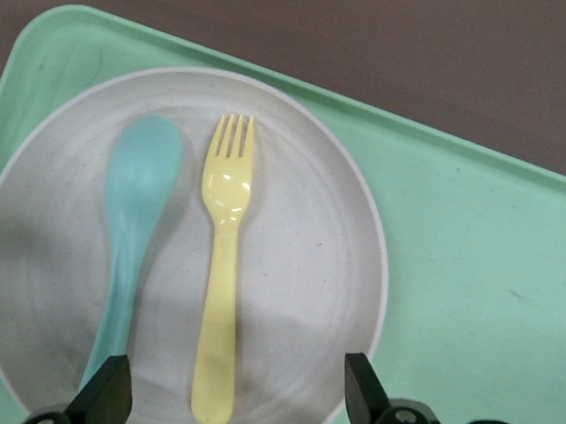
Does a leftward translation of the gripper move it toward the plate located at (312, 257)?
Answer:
no
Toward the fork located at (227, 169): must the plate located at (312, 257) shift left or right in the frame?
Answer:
left
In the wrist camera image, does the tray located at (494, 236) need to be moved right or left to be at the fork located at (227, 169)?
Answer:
left
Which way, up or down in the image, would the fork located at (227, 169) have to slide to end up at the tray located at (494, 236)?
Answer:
down
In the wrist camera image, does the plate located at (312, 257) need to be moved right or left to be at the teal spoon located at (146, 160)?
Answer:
left
